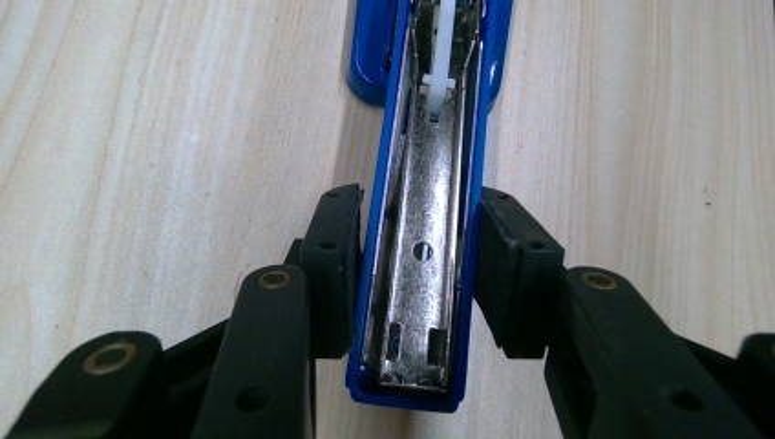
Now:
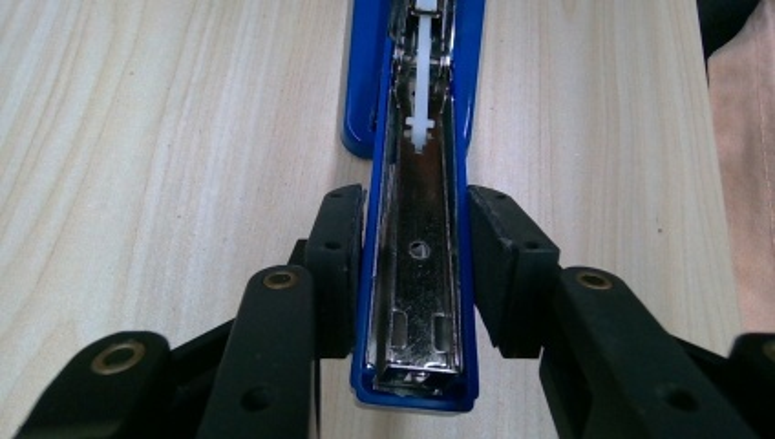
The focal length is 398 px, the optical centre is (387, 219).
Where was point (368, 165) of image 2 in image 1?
[378, 115]
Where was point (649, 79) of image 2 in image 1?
[709, 26]
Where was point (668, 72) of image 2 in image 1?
[731, 18]
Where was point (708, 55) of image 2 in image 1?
out of view
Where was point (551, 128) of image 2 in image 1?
[591, 80]
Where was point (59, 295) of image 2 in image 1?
[7, 253]
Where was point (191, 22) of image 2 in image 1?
out of view
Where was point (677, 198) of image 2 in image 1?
[729, 168]
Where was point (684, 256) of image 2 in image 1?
[732, 235]
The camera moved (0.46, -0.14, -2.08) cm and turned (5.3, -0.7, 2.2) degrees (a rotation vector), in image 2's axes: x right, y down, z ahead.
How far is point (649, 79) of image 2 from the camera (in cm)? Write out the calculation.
Match in image 1: (709, 26)
Lens distortion: small
With the camera's turn undone = (709, 26) rotated by (-5.3, 0.7, -2.2) degrees = (697, 56)
Parallax in x = 697 - 649 = 48 px
Pixels from centre = 697 - 387 = 310 px
Depth = (focal length * move right - pixels from centre * move ahead) / parallax = (398 * 0.46 - 310 * (-2.08)) / 48 = (183.08 - (-644.8)) / 48 = 827.88 / 48 = 17.2 cm
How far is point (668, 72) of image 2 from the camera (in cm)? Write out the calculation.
Match in image 1: (731, 18)
Lens distortion: small
With the camera's turn undone = (731, 18) rotated by (-5.3, 0.7, -2.2) degrees = (718, 48)
Parallax in x = 718 - 668 = 50 px
Pixels from centre = 718 - 387 = 331 px
Depth = (focal length * move right - pixels from centre * move ahead) / parallax = (398 * 0.46 - 331 * (-2.08)) / 50 = (183.08 - (-688.48)) / 50 = 871.56 / 50 = 17.4 cm
